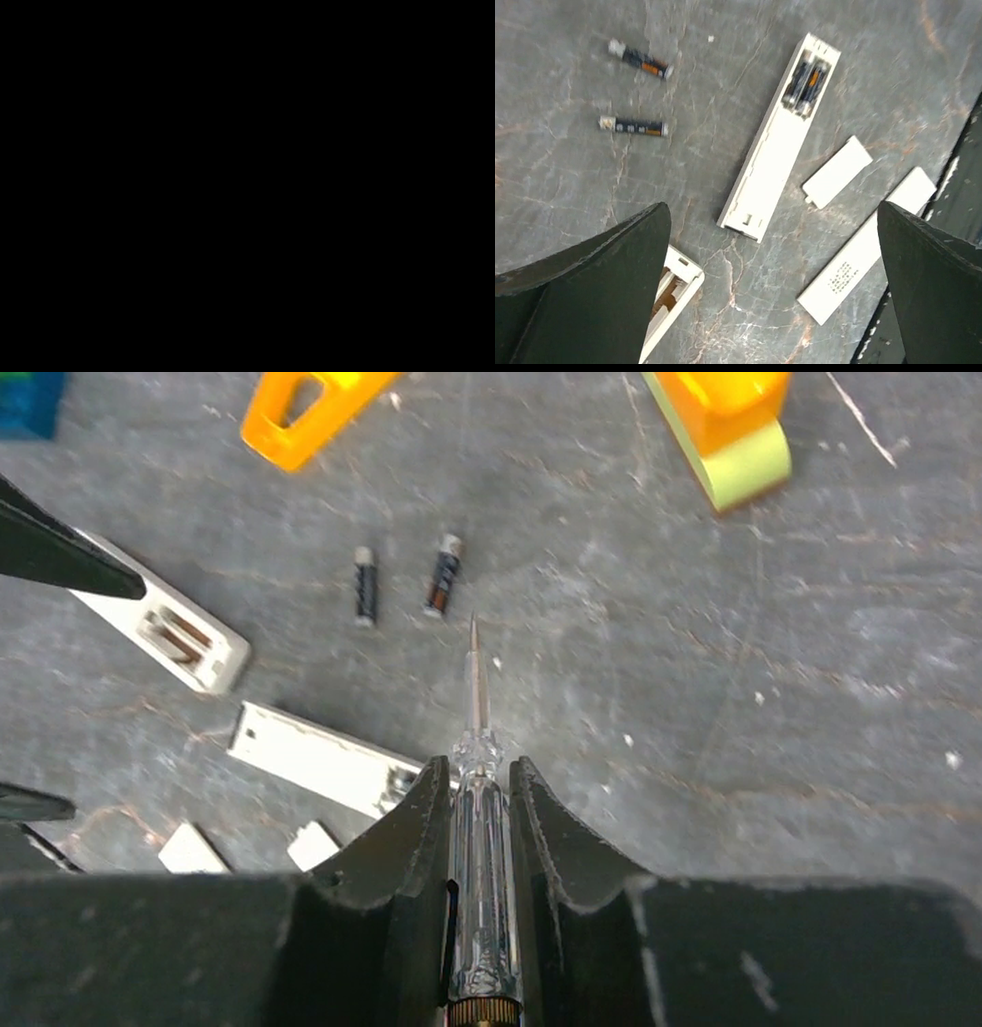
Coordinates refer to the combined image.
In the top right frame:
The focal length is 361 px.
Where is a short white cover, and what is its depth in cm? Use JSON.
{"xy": [837, 172], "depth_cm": 28.1}
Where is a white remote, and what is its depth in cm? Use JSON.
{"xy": [767, 160], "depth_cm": 24.2}
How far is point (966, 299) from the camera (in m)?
0.08
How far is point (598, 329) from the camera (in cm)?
8.9
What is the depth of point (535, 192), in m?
0.22
